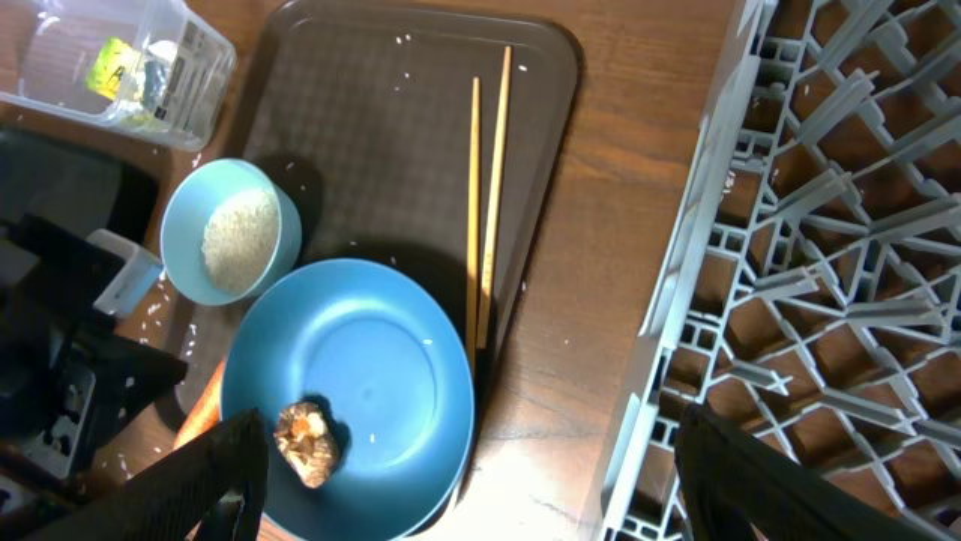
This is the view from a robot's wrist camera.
From the camera's view, which side of the gripper is the brown food scrap @ (302,435) not on, right or left?

right

If the picture were flipped upside down, would the brown food scrap @ (302,435) be below the light-blue cup @ (225,178)?

no

Would the brown food scrap @ (302,435) appear on the right or left if this photo were shown mirrored?

right

